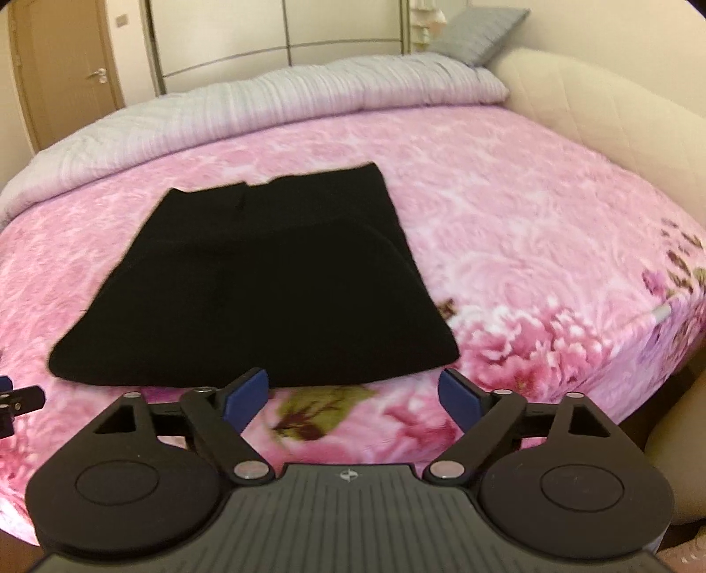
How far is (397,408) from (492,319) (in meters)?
0.13

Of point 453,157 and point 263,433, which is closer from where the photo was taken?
point 263,433

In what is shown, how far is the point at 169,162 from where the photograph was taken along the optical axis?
2.469 ft

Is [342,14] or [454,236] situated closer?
[454,236]

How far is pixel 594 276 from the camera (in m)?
0.32

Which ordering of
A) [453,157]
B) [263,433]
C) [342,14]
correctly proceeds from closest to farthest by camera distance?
1. [263,433]
2. [453,157]
3. [342,14]

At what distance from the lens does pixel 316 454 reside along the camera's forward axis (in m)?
0.22

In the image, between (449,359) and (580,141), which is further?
(580,141)

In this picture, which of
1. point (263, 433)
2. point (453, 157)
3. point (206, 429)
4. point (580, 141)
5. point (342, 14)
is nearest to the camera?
point (206, 429)

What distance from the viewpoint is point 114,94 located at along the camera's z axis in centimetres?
148.6

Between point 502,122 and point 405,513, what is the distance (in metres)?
1.07

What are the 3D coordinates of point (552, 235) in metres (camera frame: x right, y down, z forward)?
(0.281, -0.085, 0.390)

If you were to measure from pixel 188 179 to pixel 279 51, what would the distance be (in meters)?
1.73

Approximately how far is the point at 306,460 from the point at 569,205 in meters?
0.55

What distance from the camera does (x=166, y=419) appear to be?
79 millimetres

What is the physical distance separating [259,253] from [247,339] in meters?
0.13

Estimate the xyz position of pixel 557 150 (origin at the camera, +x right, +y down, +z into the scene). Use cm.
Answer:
(53.6, -37.9, 66.4)

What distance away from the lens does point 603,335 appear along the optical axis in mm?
259

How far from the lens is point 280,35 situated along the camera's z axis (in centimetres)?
162.1

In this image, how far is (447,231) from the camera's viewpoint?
41.1 cm

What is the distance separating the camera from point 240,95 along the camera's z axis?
834 mm

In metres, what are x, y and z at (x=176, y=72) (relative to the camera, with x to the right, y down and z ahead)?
(-1.164, -1.490, 1.574)

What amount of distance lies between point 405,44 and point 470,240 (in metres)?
2.27
